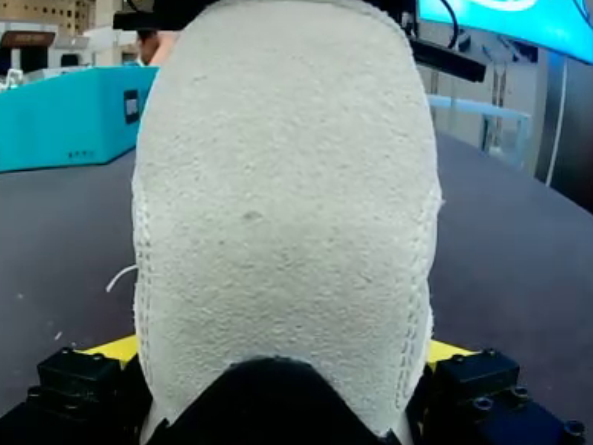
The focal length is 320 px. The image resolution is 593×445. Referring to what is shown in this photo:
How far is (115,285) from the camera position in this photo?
16.6 cm

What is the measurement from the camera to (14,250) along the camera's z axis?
18.5 centimetres

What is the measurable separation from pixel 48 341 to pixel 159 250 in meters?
0.124

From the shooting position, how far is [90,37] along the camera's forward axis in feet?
16.819

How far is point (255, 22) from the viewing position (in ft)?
0.200

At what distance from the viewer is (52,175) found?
358 mm

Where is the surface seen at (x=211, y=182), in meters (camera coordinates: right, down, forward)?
(-0.016, -0.007, 0.058)

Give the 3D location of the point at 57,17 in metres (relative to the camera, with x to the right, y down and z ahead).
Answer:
(-5.204, -4.502, 4.551)

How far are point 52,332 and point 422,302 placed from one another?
16.7 centimetres

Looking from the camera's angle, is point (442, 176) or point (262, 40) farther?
point (442, 176)

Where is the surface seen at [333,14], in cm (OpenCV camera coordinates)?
(0.9, -4.7, 6.2)

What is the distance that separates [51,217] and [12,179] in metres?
0.230

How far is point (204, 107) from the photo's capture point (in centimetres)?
5.9

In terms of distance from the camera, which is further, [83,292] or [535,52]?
[535,52]

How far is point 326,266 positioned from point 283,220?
1.1cm

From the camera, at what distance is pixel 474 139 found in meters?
3.252

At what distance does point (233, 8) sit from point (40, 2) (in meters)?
8.247

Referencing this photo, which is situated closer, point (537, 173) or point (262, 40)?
point (262, 40)

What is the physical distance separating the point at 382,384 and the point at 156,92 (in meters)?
0.080

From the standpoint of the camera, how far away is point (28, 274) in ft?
0.529

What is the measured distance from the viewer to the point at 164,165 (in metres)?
0.059

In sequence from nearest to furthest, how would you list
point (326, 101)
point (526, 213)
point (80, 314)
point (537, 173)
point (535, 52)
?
point (326, 101) → point (80, 314) → point (526, 213) → point (537, 173) → point (535, 52)

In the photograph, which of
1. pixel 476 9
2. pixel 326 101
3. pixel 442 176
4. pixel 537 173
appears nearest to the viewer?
pixel 326 101
